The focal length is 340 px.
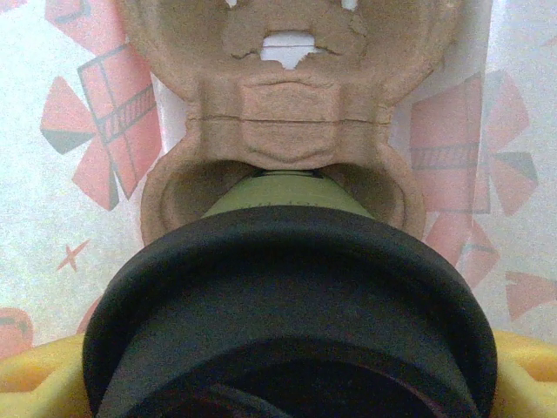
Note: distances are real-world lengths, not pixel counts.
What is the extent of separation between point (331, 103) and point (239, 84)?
2.9 centimetres

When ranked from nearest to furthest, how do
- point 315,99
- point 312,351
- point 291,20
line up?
point 312,351 → point 315,99 → point 291,20

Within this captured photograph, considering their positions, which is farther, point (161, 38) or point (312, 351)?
point (161, 38)

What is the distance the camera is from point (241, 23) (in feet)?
0.409

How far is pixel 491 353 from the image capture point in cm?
6.1

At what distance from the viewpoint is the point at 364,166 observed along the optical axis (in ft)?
0.373

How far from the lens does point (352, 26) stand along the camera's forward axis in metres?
0.126

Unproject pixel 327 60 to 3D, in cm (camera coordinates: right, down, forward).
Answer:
(1.7, -5.5, 12.5)

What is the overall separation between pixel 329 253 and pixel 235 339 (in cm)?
2.1

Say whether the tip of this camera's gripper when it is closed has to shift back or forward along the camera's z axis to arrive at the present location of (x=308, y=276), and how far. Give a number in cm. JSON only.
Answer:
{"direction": "back", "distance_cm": 4.0}

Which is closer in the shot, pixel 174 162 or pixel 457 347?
pixel 457 347

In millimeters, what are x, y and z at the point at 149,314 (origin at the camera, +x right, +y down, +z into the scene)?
(-23, 19, 59)

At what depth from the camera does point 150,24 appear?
0.105 m

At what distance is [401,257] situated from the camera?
5.5 centimetres

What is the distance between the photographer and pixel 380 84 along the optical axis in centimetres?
10.9

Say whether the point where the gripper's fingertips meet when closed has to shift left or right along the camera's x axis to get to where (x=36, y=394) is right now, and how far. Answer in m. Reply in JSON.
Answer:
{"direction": "left", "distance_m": 0.043}

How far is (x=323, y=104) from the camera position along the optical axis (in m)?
0.105

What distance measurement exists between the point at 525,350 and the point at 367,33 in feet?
0.367

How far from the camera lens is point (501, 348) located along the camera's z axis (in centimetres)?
6.8

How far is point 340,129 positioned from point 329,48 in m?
0.039

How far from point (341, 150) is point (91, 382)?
0.090 meters

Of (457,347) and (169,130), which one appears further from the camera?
(169,130)

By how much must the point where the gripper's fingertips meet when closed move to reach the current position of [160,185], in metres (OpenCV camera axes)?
(-0.041, -0.043, 0.020)

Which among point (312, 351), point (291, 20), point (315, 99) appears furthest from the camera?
point (291, 20)

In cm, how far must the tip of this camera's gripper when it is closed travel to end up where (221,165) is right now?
6.3

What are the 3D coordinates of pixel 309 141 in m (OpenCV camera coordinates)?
(0.009, -0.021, 0.107)
